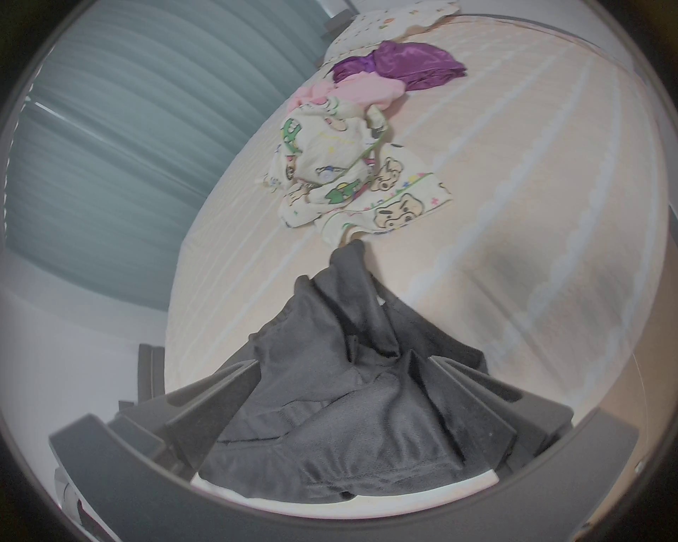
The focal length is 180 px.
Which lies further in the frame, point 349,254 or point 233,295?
point 233,295

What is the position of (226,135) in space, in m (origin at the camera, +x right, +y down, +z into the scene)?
(-0.811, -0.985, 1.007)

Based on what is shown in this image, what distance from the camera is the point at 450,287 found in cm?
13.1

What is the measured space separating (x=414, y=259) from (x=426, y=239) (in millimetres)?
22

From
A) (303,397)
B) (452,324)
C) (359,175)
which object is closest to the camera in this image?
(452,324)

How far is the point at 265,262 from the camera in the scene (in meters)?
0.29

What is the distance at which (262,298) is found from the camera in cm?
26.2

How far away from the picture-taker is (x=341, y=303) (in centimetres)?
16.4

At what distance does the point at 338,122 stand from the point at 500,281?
0.720 feet

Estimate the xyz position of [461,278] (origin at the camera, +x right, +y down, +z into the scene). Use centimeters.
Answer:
(9.6, 0.6, 12.8)

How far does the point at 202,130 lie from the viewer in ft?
2.93

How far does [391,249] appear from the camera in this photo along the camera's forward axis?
0.17m

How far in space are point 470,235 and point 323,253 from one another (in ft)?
0.51

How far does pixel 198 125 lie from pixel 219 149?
244mm

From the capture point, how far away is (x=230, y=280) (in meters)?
0.35

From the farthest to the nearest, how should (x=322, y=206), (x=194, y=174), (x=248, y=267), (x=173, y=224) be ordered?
(x=173, y=224)
(x=194, y=174)
(x=248, y=267)
(x=322, y=206)

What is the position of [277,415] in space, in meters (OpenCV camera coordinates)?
(-0.071, 0.168, 0.173)

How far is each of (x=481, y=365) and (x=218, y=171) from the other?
1.70 m

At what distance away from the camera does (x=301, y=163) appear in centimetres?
17.0

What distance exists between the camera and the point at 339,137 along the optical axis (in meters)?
0.17

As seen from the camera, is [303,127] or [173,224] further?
[173,224]

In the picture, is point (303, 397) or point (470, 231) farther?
point (303, 397)

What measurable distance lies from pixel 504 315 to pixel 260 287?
0.30m
